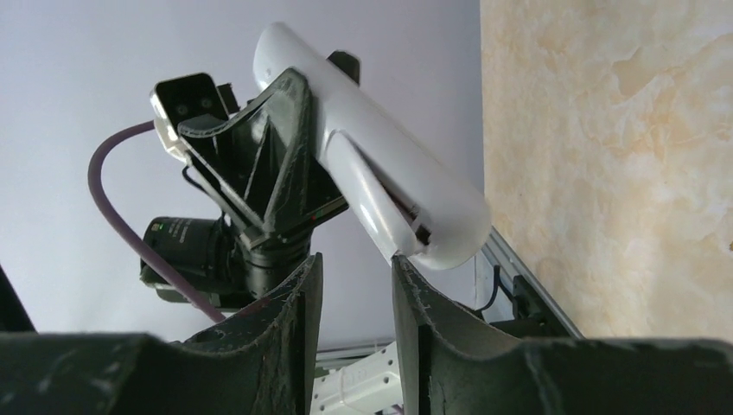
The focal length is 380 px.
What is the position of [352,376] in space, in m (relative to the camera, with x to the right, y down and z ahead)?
(-0.018, 0.201, 0.449)

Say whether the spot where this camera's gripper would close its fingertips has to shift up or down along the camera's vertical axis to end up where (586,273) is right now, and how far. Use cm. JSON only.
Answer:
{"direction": "down", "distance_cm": 3.8}

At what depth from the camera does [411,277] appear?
11.5 cm

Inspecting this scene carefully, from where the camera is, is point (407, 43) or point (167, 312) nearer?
point (407, 43)

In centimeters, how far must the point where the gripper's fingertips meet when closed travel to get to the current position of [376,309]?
64.7

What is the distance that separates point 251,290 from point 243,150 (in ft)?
0.43

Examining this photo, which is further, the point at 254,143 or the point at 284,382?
the point at 254,143

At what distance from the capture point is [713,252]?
0.21 metres

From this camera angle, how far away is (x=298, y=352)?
9.0 centimetres

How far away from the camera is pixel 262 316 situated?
85 mm

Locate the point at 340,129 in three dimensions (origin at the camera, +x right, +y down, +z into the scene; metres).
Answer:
(-0.011, -0.034, 0.157)

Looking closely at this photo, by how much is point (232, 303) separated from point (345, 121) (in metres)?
0.21

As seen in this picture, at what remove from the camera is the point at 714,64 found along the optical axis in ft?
0.63

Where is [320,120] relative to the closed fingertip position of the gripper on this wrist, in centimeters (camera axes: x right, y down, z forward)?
(-1.6, -5.9, 1.4)

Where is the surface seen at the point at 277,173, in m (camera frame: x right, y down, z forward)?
(-0.046, -0.019, 0.191)

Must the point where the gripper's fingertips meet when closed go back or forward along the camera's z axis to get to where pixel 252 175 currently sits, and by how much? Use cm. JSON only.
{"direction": "forward", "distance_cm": 4.2}

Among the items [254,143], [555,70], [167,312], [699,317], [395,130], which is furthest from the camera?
[167,312]

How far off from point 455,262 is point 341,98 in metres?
0.08

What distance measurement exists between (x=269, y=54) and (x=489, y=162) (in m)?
0.47

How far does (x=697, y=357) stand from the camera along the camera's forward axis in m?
0.03

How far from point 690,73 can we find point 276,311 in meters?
0.25

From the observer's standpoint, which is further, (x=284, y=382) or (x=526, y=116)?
(x=526, y=116)

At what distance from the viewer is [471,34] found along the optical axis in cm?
57.8

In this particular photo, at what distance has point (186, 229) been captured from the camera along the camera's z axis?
27.8 centimetres

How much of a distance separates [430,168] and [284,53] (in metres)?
0.09

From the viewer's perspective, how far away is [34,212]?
67.2 cm

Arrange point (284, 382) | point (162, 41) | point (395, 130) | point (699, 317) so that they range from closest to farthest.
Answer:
point (284, 382)
point (395, 130)
point (699, 317)
point (162, 41)
